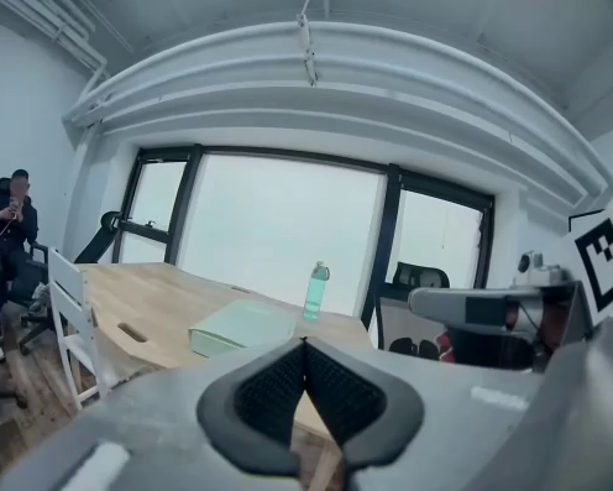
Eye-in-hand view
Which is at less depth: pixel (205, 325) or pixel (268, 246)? Pixel (205, 325).
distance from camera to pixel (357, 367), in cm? Around 7.4 centimetres.
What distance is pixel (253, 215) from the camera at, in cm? Around 139.7 centimetres.
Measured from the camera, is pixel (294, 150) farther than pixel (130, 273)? Yes.
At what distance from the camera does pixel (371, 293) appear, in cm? Around 119.6 centimetres.
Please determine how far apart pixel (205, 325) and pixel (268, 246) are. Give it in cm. Around 97.5 centimetres.
